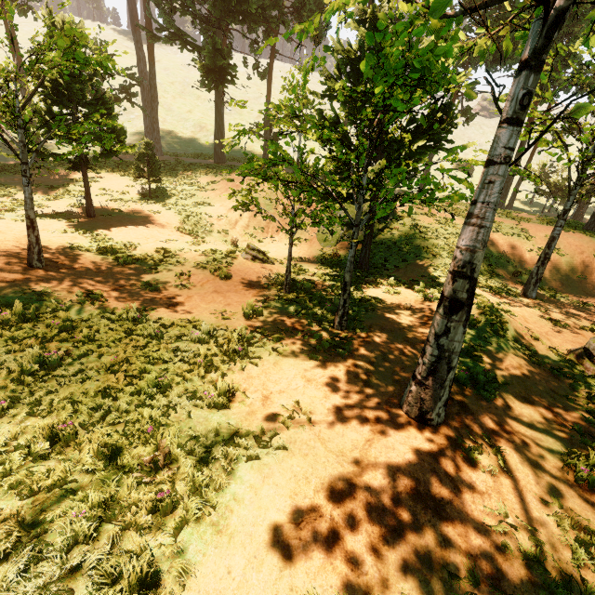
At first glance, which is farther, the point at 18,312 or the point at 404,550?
the point at 18,312

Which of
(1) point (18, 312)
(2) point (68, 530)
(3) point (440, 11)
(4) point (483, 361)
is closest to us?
(2) point (68, 530)

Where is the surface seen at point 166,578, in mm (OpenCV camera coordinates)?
(-1350, 2906, 3074)

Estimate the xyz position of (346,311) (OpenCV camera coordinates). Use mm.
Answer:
(1482, 437, 9031)

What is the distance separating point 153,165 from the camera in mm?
19688

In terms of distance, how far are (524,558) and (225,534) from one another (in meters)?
3.92

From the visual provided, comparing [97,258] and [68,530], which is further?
[97,258]

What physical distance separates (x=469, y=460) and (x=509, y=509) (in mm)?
819

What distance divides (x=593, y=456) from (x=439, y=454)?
349 centimetres

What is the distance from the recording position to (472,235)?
4828 millimetres

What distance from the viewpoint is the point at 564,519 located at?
176 inches

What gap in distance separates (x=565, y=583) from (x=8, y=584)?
6.24 metres

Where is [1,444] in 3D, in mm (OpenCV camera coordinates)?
(-4183, 2082, 4203)

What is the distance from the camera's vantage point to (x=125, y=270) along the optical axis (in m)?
11.6

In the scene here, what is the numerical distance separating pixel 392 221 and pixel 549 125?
1667 cm

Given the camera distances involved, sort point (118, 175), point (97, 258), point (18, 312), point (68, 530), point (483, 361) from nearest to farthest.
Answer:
point (68, 530), point (18, 312), point (483, 361), point (97, 258), point (118, 175)

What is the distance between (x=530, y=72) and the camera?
13.4 ft

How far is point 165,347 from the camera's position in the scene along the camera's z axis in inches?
281

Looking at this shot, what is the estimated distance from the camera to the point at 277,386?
20.9 ft

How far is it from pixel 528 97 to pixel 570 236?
23.0 meters

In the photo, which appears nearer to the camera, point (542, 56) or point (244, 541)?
point (244, 541)

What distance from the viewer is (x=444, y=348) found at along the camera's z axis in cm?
539

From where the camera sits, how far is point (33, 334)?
267 inches
